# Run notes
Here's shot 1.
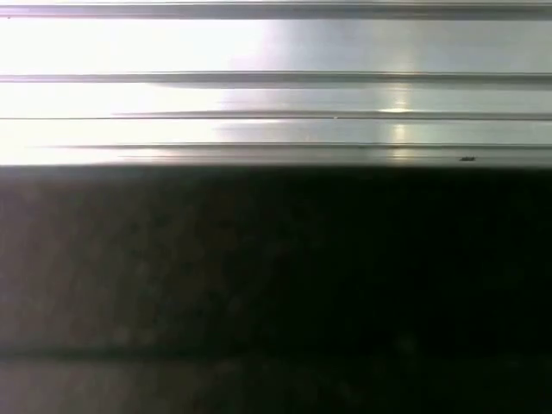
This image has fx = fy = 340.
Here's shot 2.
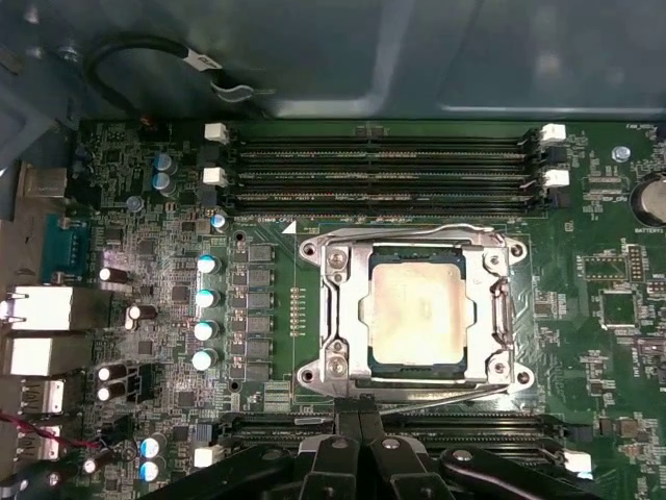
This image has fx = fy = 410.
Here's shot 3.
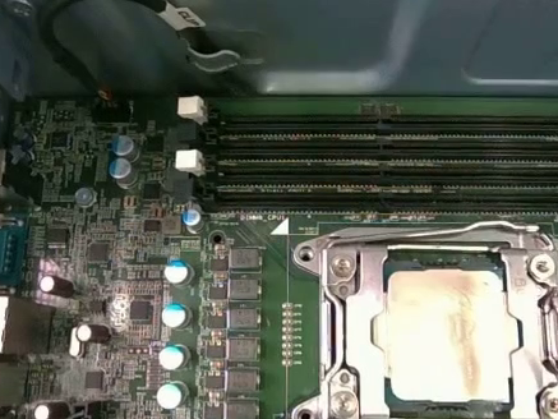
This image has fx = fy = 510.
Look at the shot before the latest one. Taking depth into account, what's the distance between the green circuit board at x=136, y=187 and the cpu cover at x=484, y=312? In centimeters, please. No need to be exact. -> About 17 cm.
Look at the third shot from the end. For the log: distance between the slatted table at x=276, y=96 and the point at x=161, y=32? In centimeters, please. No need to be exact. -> roughly 7 cm
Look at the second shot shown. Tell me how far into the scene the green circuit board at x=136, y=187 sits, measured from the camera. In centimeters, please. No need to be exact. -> It's about 19 cm away.
